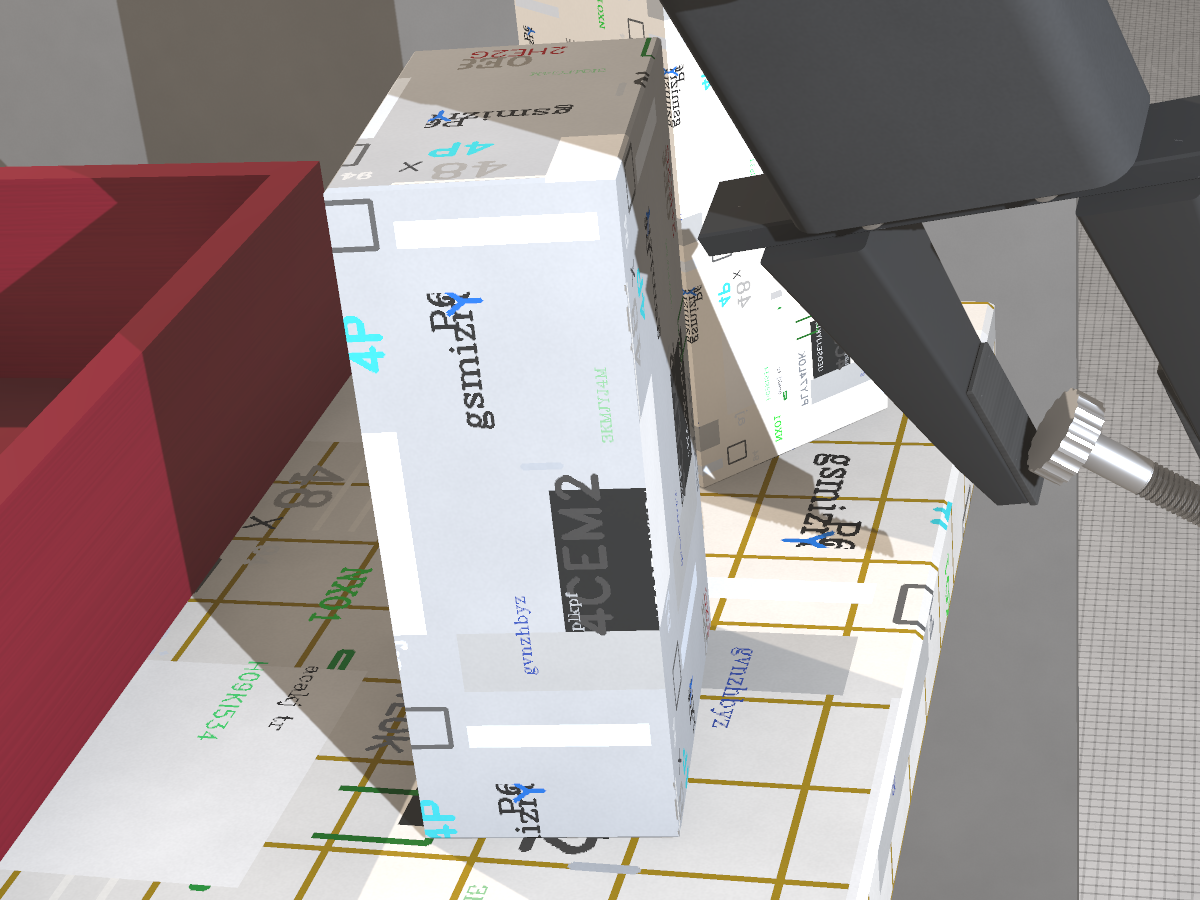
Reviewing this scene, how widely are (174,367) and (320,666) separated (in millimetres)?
94

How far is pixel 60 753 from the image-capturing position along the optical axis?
556mm

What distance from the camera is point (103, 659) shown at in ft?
1.897

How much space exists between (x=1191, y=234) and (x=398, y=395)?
16.5 cm

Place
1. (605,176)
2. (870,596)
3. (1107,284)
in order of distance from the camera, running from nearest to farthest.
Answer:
(605,176) < (870,596) < (1107,284)

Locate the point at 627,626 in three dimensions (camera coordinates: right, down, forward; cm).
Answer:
(0.6, 3.8, 48.5)

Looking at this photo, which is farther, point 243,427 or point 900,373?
point 243,427

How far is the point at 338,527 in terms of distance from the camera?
66.0cm

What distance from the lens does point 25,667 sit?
0.538 meters

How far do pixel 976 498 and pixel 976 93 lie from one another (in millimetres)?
789

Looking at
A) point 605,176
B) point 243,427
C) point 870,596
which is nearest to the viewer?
point 605,176

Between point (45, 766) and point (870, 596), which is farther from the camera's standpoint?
point (870, 596)

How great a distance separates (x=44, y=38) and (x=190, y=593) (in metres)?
0.608

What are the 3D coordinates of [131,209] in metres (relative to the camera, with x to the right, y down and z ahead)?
(-0.152, -0.078, 0.735)

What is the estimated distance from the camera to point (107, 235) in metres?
0.741

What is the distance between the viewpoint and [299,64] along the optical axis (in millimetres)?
1131

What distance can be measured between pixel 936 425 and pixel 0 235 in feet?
1.315

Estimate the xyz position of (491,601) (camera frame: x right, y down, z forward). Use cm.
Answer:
(-2.3, 3.3, 48.7)

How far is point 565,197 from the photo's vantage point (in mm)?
442

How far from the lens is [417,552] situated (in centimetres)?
48.3

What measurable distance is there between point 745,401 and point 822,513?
42 mm

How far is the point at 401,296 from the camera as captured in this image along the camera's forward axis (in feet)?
1.496
